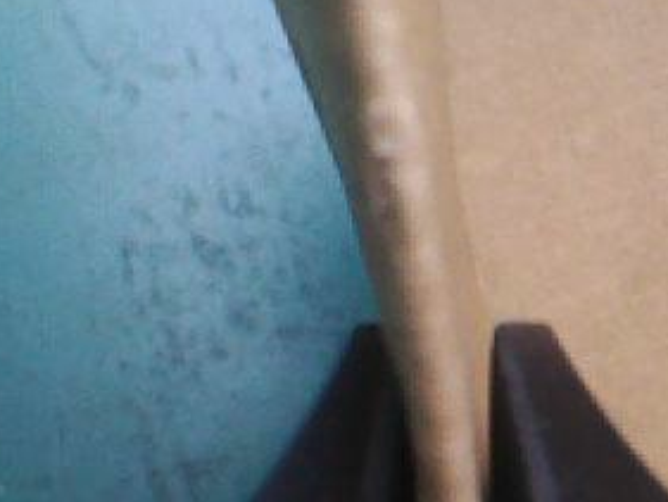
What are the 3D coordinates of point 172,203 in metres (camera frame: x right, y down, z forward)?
(-0.043, -0.013, 0.324)

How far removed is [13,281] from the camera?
318 mm

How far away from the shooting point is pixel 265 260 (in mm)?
321

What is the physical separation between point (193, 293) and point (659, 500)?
24.3cm

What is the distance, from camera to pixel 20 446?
1.020ft

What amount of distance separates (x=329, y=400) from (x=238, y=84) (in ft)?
0.775

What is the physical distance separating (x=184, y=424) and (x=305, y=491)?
23.0cm

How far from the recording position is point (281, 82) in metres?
0.328

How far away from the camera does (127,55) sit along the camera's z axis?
0.331 meters

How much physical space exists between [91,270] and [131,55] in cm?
6.0

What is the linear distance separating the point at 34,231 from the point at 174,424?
6.3 centimetres

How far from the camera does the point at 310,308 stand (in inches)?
12.58

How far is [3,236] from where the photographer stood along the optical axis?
32.0 centimetres

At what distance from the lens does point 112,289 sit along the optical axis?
12.57 inches

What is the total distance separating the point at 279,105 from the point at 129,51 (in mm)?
45

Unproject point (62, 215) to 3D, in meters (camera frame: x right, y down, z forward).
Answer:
(-0.071, -0.010, 0.322)

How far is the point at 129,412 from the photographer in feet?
1.031

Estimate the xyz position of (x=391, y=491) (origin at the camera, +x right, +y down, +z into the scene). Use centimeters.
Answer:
(0.4, 1.7, 8.9)
